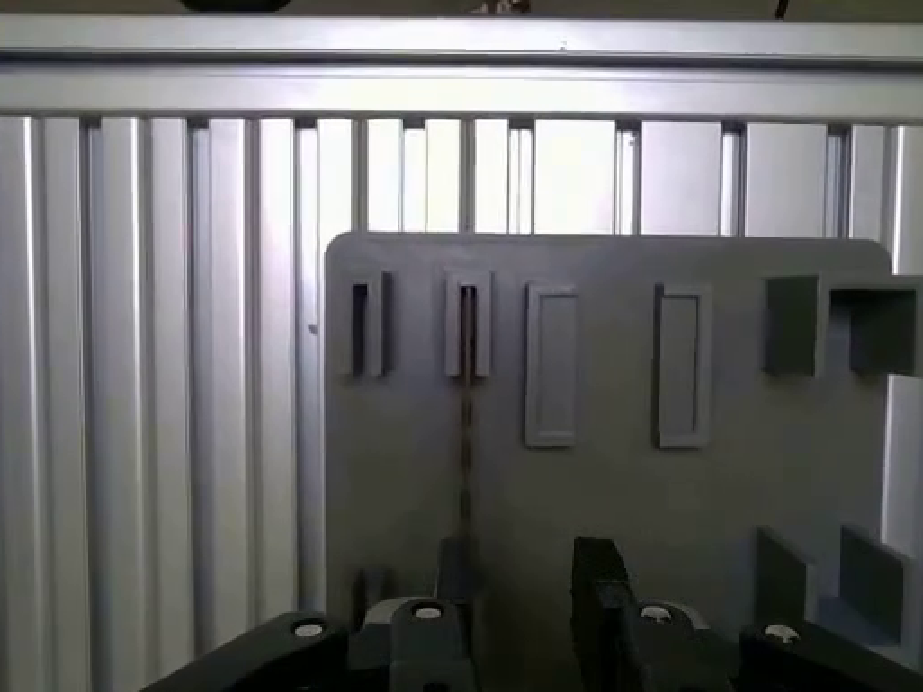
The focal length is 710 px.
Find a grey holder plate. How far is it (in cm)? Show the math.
Position in the image: (672, 405)
Endpoints: (325, 489), (880, 495)
Span in pixels = √((880 - 325)² + (495 - 489)²) = 555 px
Actual span ≈ 20.6 cm
Distance = focal length × actual span / span in pixels = 710 × 20.6 / 555 = 26.4 cm
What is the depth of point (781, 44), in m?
0.259
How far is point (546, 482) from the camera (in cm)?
26.1
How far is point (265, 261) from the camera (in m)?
0.264
